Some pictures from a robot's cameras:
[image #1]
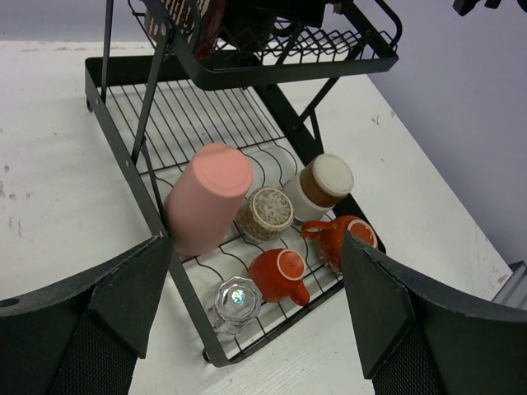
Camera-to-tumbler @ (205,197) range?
29.5 centimetres
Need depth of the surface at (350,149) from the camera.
66.2 centimetres
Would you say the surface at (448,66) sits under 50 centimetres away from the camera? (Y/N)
N
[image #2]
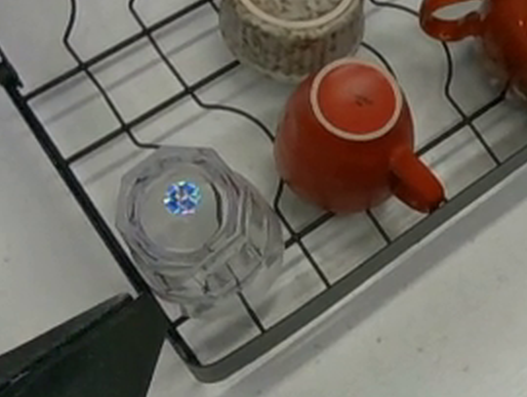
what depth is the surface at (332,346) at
36.4 centimetres
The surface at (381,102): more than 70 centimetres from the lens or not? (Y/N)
N
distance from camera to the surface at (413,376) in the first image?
7.1 centimetres
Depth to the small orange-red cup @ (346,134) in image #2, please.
30.8 centimetres
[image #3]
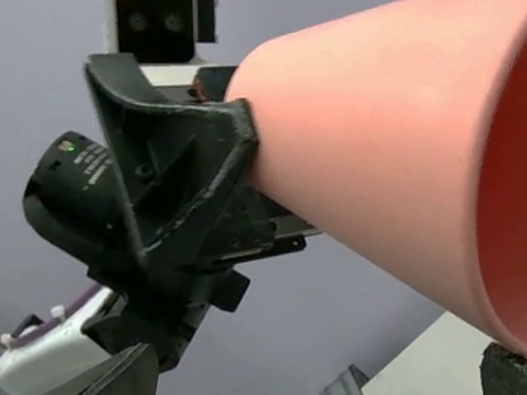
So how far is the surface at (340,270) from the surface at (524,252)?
64.3 centimetres
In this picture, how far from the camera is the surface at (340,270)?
77.8 centimetres
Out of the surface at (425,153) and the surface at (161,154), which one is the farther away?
The surface at (161,154)
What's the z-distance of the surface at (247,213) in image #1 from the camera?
41.3 centimetres
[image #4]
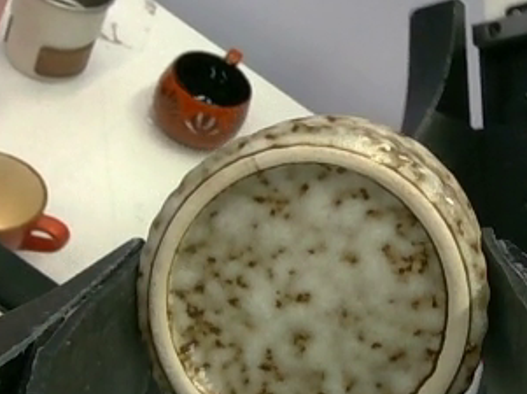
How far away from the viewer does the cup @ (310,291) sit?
12.5 centimetres
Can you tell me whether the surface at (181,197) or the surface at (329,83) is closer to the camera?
The surface at (181,197)
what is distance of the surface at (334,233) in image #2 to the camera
37.9 centimetres
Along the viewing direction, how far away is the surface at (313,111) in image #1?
49.4 centimetres
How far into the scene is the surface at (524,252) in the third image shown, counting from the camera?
14.2 centimetres
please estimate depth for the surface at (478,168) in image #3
9.0 centimetres
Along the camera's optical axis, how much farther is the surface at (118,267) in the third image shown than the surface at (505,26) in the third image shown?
24.9 centimetres
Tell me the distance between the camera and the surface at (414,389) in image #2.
35.7 centimetres
